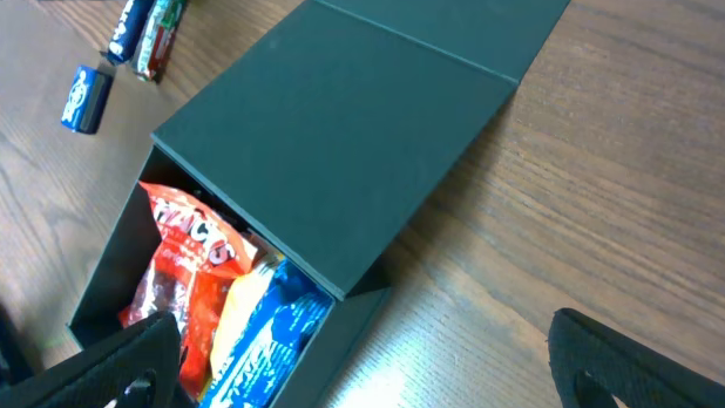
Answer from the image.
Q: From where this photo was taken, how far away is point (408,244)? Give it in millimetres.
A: 279
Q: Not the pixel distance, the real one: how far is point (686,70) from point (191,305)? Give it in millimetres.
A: 363
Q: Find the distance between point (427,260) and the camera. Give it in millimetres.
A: 272
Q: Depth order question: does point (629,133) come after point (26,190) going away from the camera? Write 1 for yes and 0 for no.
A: 0
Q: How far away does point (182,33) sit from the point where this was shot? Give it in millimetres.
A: 405
